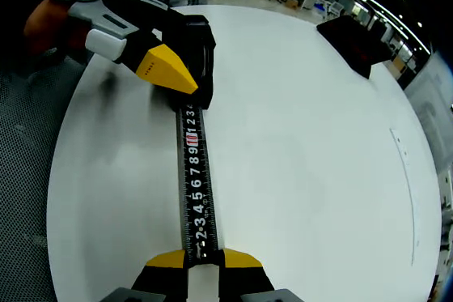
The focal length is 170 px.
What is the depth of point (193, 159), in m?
0.139
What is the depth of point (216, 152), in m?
0.153
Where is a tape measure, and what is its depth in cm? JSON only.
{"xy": [199, 223], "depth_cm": 11.1}
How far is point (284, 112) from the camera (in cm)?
16.9
